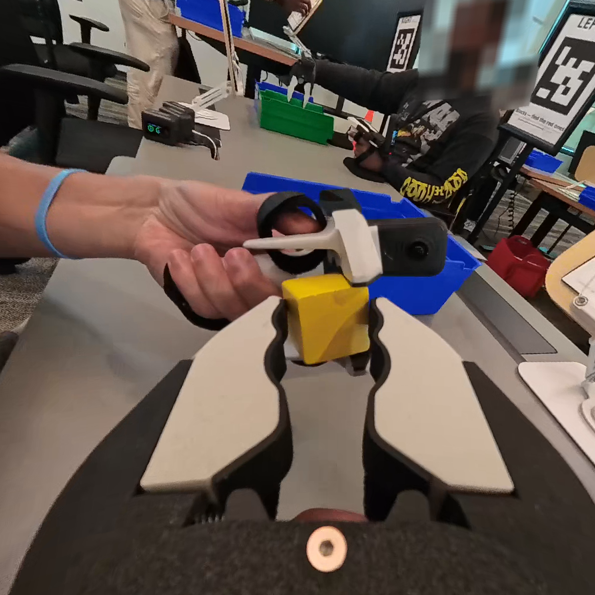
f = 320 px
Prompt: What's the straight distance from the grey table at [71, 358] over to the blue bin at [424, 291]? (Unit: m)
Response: Roughly 0.402 metres.

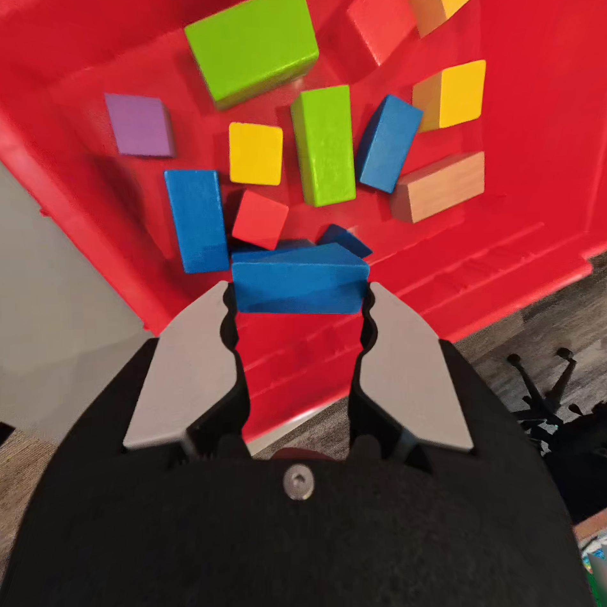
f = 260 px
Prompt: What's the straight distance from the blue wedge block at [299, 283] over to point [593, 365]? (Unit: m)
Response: Roughly 2.589 metres.

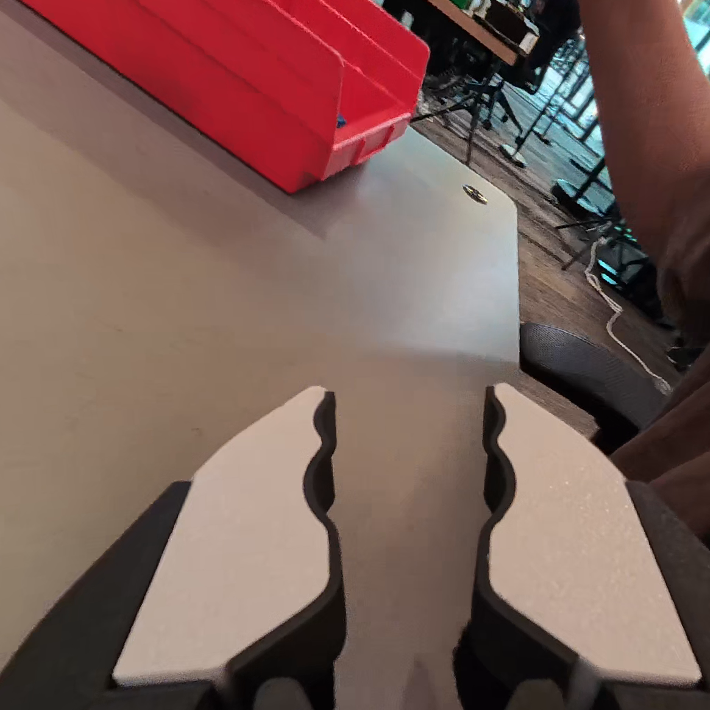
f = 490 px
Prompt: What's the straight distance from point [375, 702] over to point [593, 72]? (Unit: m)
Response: Roughly 0.455 metres.

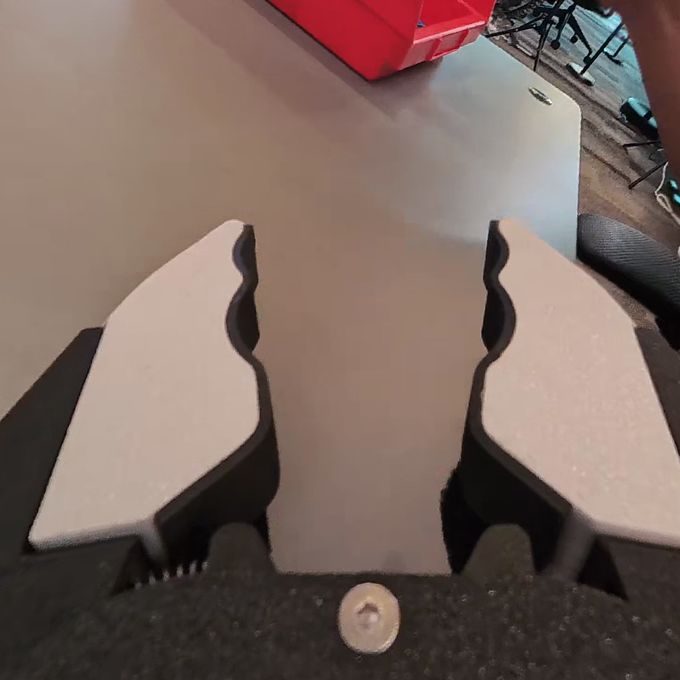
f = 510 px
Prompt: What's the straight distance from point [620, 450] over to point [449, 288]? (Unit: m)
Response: Roughly 0.241 metres.

